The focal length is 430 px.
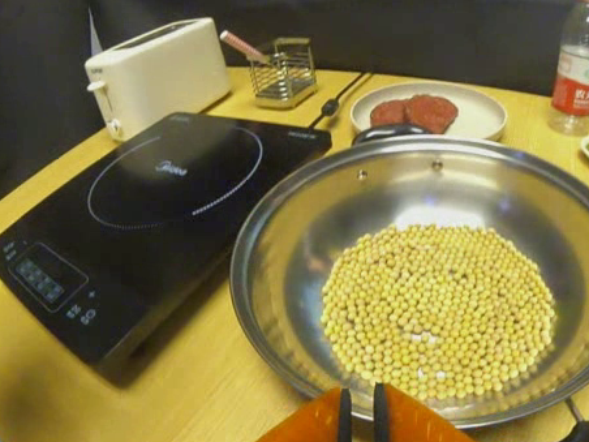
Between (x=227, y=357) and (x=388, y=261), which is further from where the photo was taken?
(x=388, y=261)

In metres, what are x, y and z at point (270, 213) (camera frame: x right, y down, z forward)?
(-0.017, -0.006, 0.295)

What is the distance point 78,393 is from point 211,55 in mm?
579

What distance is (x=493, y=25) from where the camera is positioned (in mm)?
531

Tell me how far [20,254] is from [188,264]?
0.606 ft

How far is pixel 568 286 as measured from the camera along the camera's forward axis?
24.1 centimetres

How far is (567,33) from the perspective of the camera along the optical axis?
0.384 metres

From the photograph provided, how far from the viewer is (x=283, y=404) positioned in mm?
243

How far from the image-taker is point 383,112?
1.730ft

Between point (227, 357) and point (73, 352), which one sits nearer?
point (73, 352)

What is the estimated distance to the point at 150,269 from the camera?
29.3 centimetres

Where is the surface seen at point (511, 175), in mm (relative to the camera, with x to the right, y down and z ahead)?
(173, -42, 301)

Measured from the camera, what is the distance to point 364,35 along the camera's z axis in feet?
2.159

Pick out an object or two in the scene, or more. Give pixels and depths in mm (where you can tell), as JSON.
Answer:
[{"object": "small wire basket", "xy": [283, 71]}, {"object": "black induction cooktop", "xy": [154, 224], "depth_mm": 335}, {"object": "white toaster", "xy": [158, 74], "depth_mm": 548}, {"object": "clear plastic bottle", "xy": [581, 61]}]

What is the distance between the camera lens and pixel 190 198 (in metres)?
0.360

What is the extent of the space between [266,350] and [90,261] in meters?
0.182

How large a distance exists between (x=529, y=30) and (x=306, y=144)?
0.425m

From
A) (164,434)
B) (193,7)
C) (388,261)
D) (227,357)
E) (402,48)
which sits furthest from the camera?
(193,7)
